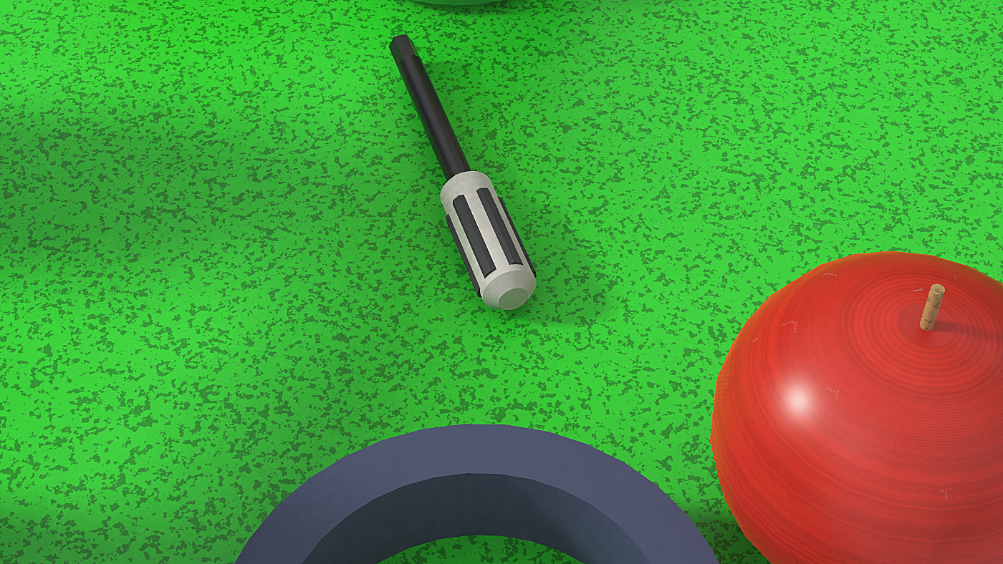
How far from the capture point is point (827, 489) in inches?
10.80

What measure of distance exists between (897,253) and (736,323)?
7.2cm

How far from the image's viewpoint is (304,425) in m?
0.348

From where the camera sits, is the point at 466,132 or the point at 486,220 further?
the point at 466,132

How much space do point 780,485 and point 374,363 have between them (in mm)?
115

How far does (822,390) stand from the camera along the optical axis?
0.276m

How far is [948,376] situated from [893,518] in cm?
2.7

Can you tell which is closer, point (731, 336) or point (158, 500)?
point (158, 500)

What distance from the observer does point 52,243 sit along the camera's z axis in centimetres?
38.6

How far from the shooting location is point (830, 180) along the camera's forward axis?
396 millimetres

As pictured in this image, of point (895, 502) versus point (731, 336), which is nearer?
point (895, 502)

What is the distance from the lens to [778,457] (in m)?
0.280

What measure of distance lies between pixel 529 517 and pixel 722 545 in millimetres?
42

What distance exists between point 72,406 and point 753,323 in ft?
0.523

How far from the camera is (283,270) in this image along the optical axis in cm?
37.9

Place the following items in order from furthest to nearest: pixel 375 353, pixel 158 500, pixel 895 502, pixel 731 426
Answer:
pixel 375 353 > pixel 158 500 > pixel 731 426 > pixel 895 502

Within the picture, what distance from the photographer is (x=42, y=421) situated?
35.0cm

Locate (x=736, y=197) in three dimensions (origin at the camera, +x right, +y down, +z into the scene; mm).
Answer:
(61, -22, 392)

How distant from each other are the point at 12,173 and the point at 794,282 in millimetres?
215

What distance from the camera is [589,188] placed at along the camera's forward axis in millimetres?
395

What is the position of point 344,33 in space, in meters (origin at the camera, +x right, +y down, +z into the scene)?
(-0.045, -0.072, 0.438)

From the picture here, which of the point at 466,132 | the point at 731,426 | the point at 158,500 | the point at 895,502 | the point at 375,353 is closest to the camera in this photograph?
the point at 895,502

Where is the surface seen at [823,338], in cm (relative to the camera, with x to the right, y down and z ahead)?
(6.0, 1.1, 28.1)
